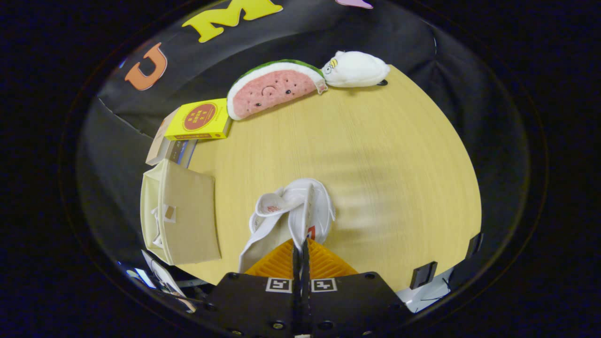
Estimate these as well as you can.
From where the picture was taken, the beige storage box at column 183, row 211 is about 221 millimeters away.
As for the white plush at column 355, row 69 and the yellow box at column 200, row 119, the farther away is the yellow box.
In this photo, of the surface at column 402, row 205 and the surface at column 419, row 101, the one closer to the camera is the surface at column 402, row 205.
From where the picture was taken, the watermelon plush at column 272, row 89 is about 326 millimeters away.
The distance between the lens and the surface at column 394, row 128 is 299 millimeters.
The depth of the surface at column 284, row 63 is 294 millimeters.
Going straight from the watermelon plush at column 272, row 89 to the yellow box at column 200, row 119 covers 266 millimeters.
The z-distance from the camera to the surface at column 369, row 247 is 229 millimeters.
